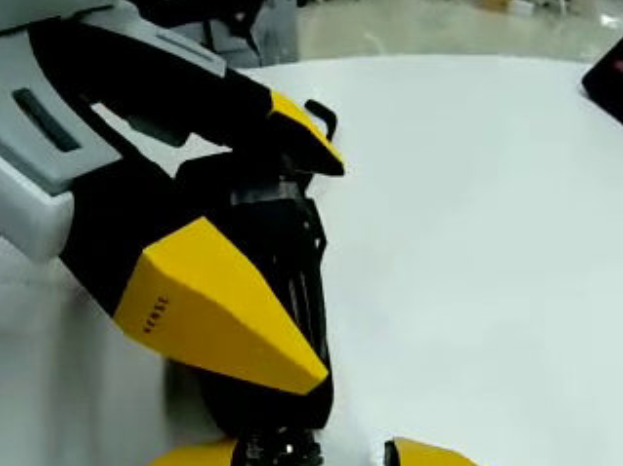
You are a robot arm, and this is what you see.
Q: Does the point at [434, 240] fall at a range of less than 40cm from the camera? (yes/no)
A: Yes
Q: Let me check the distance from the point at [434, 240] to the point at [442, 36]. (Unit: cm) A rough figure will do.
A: Somewhere around 290cm.
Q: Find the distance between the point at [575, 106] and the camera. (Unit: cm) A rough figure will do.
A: It's about 34cm away.
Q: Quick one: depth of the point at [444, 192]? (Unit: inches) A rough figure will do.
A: It's 10in away.
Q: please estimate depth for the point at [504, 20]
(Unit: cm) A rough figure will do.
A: Depth: 299cm.
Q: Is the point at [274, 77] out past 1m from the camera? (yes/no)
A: No
